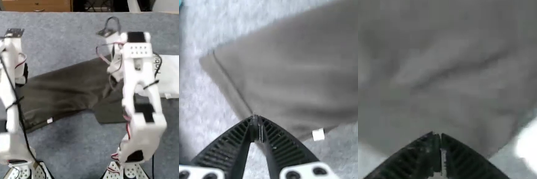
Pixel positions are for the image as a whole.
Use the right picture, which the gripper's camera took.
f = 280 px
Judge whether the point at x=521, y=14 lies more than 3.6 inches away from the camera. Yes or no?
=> yes
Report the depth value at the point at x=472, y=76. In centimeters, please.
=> Looking through the camera, the point at x=472, y=76 is about 19.2 centimeters away.
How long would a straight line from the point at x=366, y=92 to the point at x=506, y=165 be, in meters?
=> The distance of the point at x=366, y=92 from the point at x=506, y=165 is about 0.124 meters.
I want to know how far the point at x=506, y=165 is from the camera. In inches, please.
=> Measured from the camera, the point at x=506, y=165 is 8.8 inches away.
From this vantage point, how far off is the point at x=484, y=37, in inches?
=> The range from the camera to the point at x=484, y=37 is 7.1 inches.
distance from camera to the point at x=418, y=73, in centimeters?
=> The estimated depth of the point at x=418, y=73 from the camera is 19.4 centimeters.
